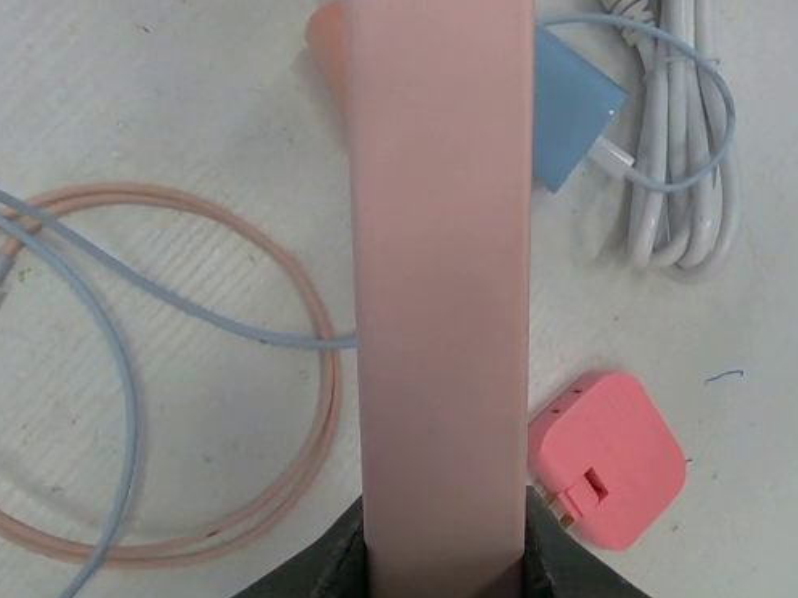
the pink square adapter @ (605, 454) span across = 6 cm
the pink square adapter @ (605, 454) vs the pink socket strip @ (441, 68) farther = The pink square adapter
